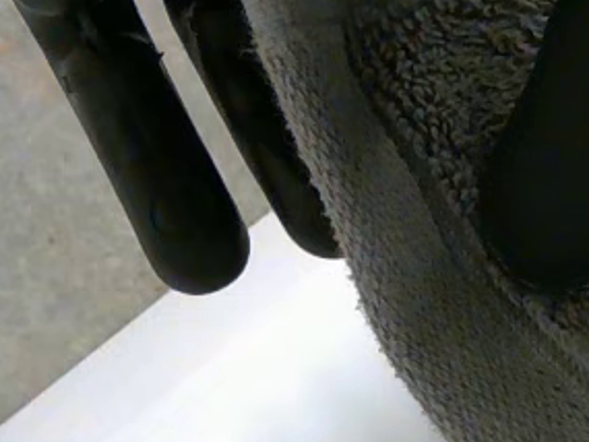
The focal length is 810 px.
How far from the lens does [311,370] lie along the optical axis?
0.925 ft

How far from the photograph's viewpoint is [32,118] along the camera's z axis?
50.0cm

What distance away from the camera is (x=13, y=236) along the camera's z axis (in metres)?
0.508

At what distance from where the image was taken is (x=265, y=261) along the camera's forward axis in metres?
0.438

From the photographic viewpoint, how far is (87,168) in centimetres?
51.0

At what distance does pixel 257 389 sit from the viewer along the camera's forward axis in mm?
300

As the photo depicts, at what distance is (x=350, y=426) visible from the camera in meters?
0.233

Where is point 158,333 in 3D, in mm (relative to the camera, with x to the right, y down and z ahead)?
(-72, 62, 456)

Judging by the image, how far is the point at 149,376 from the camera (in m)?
0.401

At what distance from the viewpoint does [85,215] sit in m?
0.514
